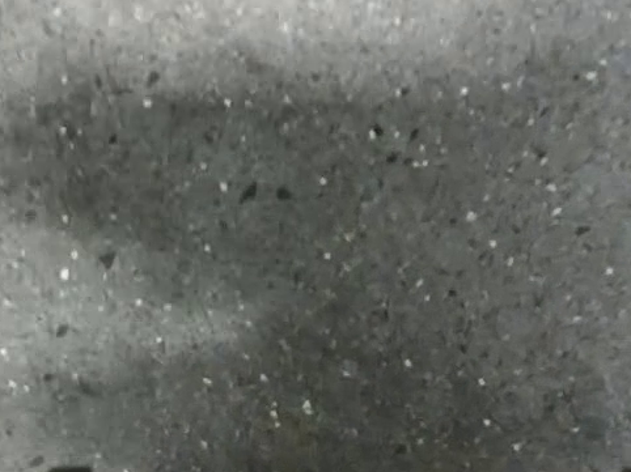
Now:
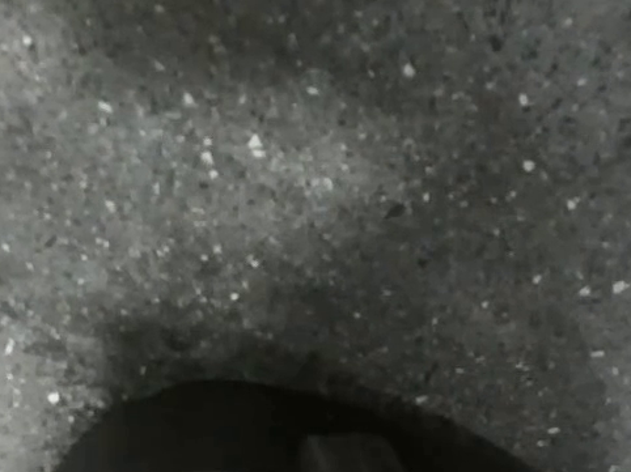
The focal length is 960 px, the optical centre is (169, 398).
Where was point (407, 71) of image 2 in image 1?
[408, 363]
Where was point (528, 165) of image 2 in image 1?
[486, 422]
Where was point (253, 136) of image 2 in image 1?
[306, 401]
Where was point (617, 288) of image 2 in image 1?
out of view
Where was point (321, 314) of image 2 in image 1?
out of view
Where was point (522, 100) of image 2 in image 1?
[481, 381]
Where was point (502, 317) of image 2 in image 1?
out of view
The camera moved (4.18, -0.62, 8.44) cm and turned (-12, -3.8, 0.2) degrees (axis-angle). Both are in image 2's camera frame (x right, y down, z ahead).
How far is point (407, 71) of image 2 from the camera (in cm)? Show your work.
Same point in image 1: (408, 363)
Lens distortion: small
Without the rotation = (408, 363) rotated by (12, 3.8, -0.2) degrees = (485, 153)
Disparity in y = 153 - 71 = 82 px
Pixels from centre = 153 - 398 = -245 px
Depth = (focal length * move down - pixels from centre * move ahead) / disparity = (960 * (-0.62) - (-245) * 8.44) / 82 = (-595.2 - (-2067.8)) / 82 = 1472.6 / 82 = 18.0 cm
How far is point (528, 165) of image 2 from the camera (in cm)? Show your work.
Same point in image 1: (486, 422)
Lens distortion: small
Without the rotation = (486, 422) rotated by (12, 3.8, -0.2) degrees = (564, 216)
Disparity in y = 216 - 165 = 51 px
Pixels from centre = 216 - 398 = -182 px
Depth = (focal length * move down - pixels from centre * move ahead) / disparity = (960 * (-0.62) - (-182) * 8.44) / 51 = (-595.2 - (-1536.08)) / 51 = 940.88 / 51 = 18.4 cm
